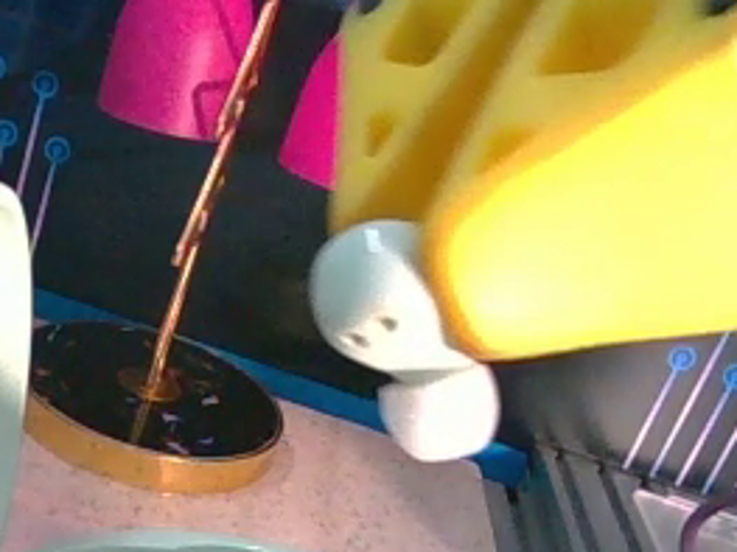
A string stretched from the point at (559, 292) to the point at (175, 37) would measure 51.4 centimeters.
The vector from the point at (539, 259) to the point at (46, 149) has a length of 64.0 centimeters.
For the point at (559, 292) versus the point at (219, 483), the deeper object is the point at (219, 483).
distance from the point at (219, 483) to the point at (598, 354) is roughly 30.0 centimeters
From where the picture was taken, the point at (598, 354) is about 74.1 centimeters away.
